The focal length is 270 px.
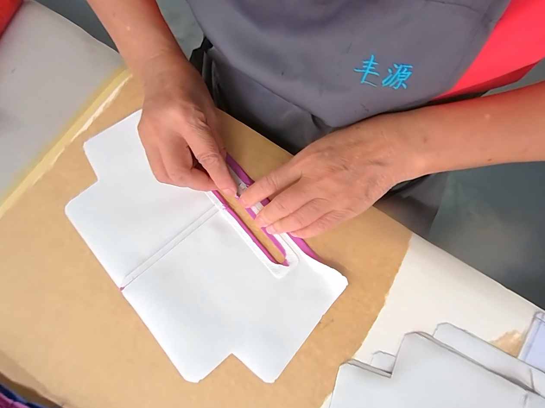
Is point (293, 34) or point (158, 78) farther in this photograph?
point (158, 78)

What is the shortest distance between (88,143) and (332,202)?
0.262m

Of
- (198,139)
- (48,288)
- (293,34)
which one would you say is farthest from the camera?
(48,288)

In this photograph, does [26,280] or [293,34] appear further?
[26,280]

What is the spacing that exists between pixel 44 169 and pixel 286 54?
27.0 centimetres

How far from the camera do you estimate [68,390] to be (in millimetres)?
239

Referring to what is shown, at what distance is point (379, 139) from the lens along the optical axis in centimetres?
22.0

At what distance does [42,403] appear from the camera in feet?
0.767

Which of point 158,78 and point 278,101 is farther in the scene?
point 278,101

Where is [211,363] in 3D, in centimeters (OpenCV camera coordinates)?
(-5.6, 14.6, 24.5)

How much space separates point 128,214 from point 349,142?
8.83 inches

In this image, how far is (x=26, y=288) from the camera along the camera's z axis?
0.257 m

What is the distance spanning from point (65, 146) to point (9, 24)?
0.572ft

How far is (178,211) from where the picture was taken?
0.274 m

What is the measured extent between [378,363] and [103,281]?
0.272m

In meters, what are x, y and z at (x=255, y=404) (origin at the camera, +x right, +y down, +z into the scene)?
(-0.015, 0.181, 0.242)

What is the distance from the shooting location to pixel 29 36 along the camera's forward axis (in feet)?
1.049

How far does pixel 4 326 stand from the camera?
24.8 cm

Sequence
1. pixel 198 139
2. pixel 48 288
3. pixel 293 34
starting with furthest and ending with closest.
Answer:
pixel 48 288 → pixel 198 139 → pixel 293 34

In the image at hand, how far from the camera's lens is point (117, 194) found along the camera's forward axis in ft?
0.903

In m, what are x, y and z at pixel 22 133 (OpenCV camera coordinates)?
(-0.271, -0.076, 0.290)

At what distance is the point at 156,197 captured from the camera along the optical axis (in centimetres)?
27.7

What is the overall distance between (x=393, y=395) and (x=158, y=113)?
0.317 meters
